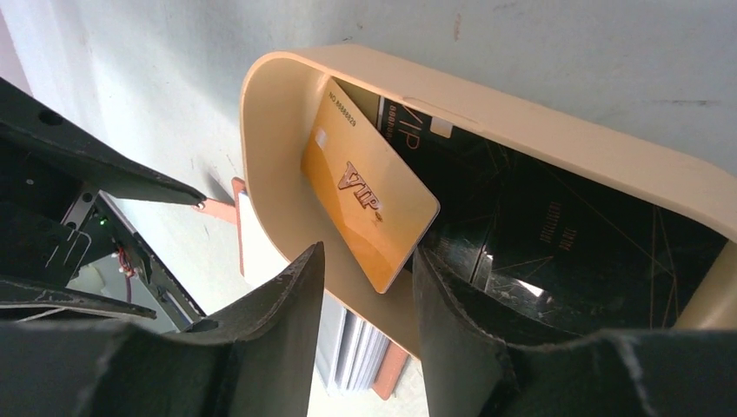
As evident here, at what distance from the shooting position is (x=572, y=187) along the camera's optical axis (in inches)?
4.26

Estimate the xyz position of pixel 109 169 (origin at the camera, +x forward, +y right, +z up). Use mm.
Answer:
(196, -138, 21)

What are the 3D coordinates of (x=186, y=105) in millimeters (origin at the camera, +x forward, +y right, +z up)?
(285, -142, 79)

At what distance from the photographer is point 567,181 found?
0.355 ft

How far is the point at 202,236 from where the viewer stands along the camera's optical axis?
373 millimetres

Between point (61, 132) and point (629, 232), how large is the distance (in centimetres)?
24.7

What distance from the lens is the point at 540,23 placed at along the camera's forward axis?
0.379 ft

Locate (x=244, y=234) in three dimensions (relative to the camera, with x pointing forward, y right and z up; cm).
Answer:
(27.9, -9.5, -2.0)

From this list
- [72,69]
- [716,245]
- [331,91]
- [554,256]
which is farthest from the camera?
[72,69]

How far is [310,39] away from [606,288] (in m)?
0.159

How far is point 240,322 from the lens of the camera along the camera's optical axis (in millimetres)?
74

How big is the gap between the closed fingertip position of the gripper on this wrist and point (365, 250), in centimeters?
1.6

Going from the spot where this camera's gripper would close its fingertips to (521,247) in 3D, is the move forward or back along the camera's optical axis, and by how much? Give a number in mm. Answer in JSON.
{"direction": "back", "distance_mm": 22}

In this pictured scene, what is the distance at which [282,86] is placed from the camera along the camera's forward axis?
163 millimetres

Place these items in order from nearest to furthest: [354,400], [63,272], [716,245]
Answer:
1. [716,245]
2. [63,272]
3. [354,400]

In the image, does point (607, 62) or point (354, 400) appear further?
point (354, 400)

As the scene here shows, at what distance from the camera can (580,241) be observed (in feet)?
0.370

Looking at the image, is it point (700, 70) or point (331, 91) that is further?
point (331, 91)

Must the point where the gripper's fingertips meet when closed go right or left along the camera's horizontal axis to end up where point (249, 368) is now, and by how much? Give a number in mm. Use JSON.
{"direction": "left", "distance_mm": 16}

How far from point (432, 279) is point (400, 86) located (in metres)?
0.058

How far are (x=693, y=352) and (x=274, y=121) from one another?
0.553 ft

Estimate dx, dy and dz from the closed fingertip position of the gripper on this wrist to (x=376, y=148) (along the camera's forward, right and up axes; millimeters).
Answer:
(3, 4, 41)

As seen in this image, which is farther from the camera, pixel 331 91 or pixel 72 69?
pixel 72 69

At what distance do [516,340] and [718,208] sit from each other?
0.176 feet

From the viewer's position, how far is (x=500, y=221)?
5.16 inches

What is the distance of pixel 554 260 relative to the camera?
121 mm

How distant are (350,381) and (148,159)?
0.308 meters
